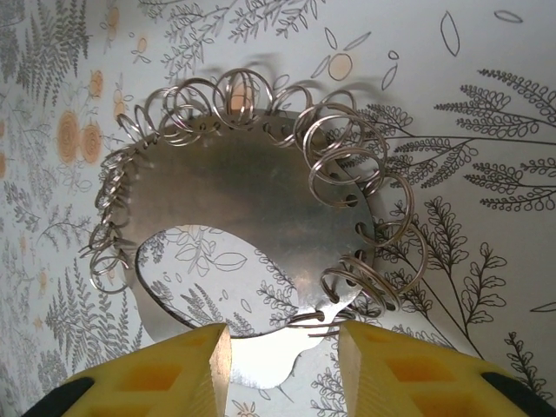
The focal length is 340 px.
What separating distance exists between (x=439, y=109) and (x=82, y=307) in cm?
26.3

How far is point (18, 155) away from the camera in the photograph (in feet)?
1.08

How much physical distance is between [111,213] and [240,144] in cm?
10.6

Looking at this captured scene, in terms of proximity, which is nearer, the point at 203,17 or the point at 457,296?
the point at 457,296

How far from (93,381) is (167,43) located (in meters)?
0.17

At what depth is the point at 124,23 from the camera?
20.3 centimetres

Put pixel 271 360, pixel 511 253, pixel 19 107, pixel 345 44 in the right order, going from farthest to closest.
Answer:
pixel 19 107 → pixel 271 360 → pixel 345 44 → pixel 511 253

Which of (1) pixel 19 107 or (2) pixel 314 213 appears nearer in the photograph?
(2) pixel 314 213

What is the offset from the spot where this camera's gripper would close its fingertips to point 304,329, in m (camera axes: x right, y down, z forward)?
(0.008, 0.010, 0.034)

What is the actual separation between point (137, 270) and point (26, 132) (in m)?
0.22

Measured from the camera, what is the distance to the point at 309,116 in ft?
0.40

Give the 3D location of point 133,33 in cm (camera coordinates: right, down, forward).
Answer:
(-8.7, -10.3, 19.7)

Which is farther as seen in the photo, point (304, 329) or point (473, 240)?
point (304, 329)

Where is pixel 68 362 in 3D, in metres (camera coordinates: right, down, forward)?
(-0.168, 0.122, 0.265)

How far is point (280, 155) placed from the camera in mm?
128

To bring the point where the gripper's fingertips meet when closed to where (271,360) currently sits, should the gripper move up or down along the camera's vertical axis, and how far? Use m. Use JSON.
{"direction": "down", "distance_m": 0.027}

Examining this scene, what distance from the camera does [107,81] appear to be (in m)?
0.22

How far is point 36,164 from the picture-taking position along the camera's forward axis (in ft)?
0.99

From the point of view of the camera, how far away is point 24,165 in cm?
31.9

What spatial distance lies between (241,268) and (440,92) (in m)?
0.10

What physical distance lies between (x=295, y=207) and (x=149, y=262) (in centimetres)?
10.8

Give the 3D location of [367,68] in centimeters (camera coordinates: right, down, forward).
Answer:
(2.9, -4.6, 11.1)

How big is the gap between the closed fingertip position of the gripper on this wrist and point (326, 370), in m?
0.04

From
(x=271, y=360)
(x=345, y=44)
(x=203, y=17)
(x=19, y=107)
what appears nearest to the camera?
(x=345, y=44)

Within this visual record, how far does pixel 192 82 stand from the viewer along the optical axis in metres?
0.16

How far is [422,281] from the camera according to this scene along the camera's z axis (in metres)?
0.10

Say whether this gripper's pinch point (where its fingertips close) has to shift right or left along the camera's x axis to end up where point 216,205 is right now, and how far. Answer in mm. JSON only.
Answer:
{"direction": "left", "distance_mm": 30}
